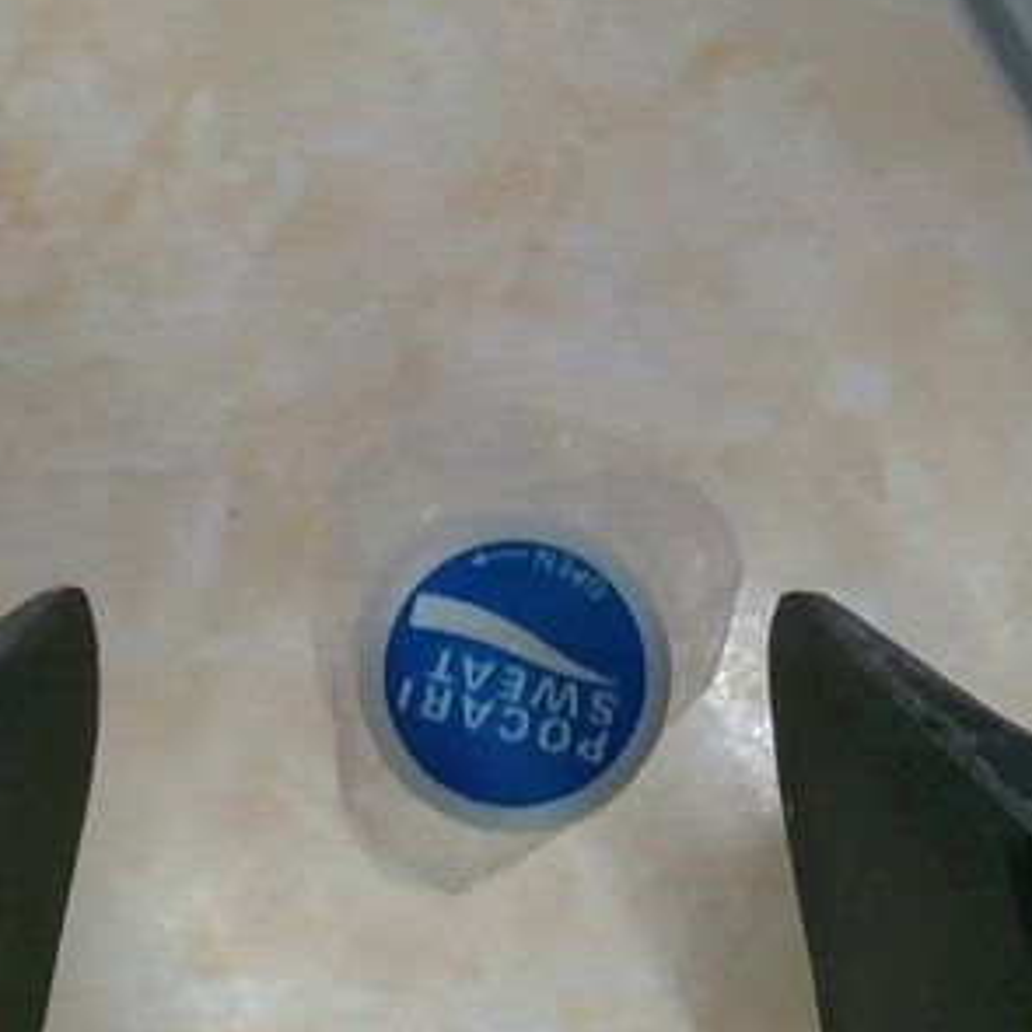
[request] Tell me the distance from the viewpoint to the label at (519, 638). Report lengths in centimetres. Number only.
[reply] 13.9
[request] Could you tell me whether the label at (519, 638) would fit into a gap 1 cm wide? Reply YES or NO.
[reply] NO.
